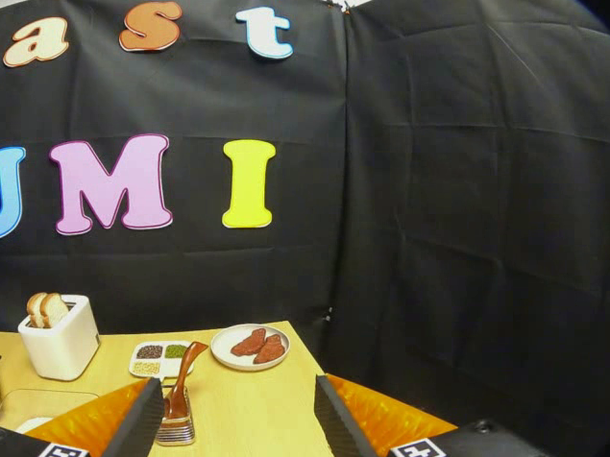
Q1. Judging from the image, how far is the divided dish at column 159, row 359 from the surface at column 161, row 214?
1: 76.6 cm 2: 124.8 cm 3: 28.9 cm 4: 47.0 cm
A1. 4

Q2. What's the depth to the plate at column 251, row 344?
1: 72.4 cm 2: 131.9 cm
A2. 1

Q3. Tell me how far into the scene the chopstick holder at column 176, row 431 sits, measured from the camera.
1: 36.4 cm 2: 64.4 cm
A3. 1

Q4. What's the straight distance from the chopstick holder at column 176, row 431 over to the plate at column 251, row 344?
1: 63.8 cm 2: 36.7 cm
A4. 2

